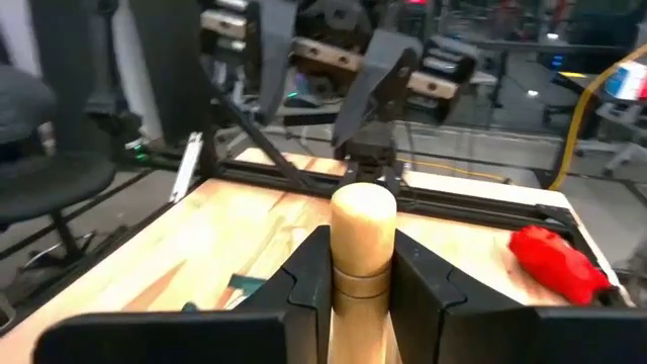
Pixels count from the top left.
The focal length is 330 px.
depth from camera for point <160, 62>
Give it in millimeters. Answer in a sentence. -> Measured from the camera, point <160, 62> is 2626 mm away.
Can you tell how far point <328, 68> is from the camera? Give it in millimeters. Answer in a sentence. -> The image puts point <328, 68> at a depth of 223 mm.
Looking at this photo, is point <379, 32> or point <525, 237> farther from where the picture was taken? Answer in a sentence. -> For point <379, 32> versus point <525, 237>, the deeper object is point <525, 237>.
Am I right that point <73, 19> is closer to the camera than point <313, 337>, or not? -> No.
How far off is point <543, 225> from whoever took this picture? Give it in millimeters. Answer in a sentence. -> The distance from the camera to point <543, 225> comes out to 588 mm.
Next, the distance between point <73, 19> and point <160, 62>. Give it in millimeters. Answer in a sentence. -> The straight-line distance between point <73, 19> and point <160, 62> is 586 mm.
